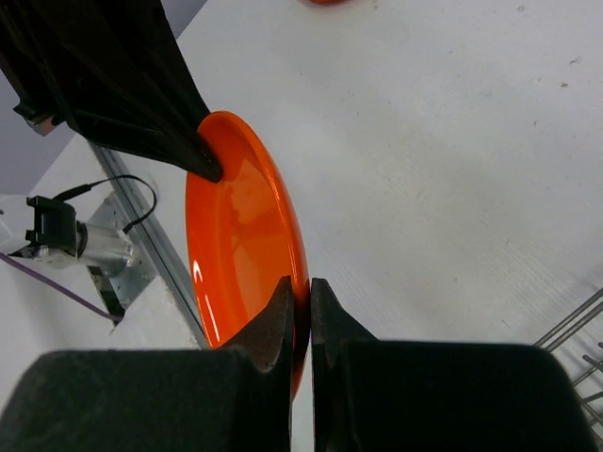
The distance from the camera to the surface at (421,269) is 404 millimetres.
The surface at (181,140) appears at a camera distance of 189 millimetres.
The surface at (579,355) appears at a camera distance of 328 millimetres.
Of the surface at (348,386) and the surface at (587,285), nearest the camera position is the surface at (348,386).
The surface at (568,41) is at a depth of 382 millimetres.
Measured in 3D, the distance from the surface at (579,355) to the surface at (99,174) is 751 millimetres.
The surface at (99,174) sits 680 millimetres from the camera.
